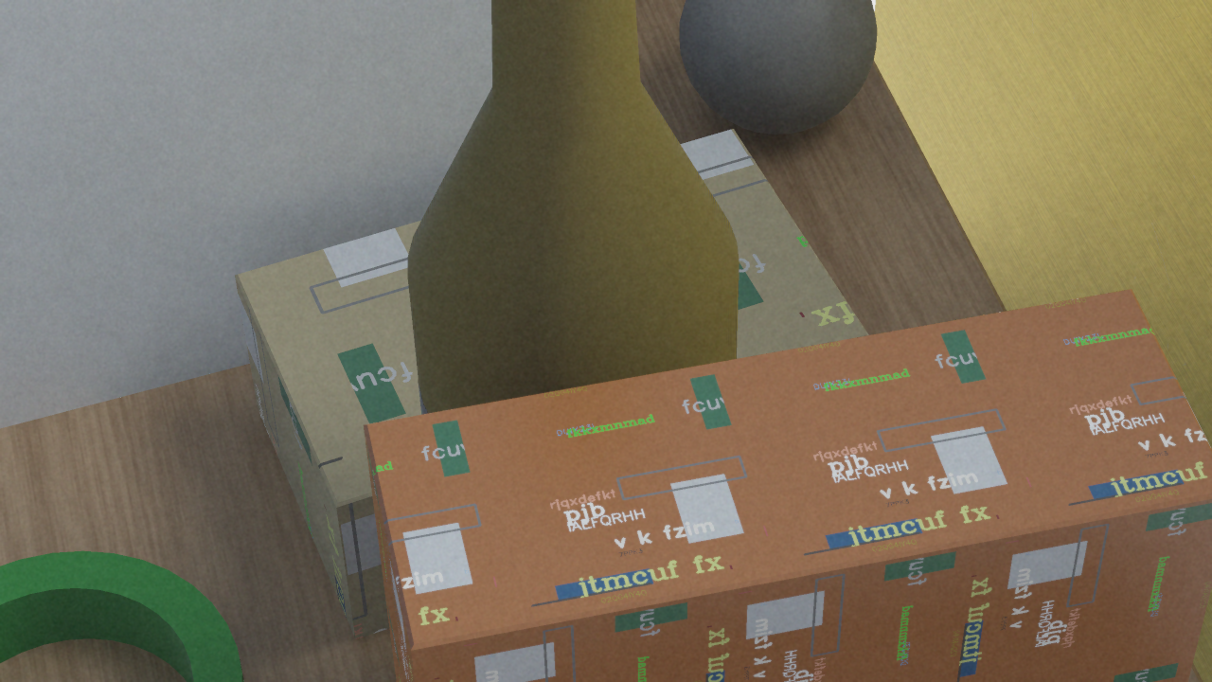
the spot at (1114, 331) z-depth: 55.1 cm
more remote of the spot at (653, 384) and the spot at (59, 354): the spot at (59, 354)
measured depth of the spot at (1097, 280): 134.1 cm
depth at the spot at (1097, 286): 134.3 cm
the spot at (462, 249) depth: 57.5 cm
distance camera to the spot at (385, 582): 56.4 cm
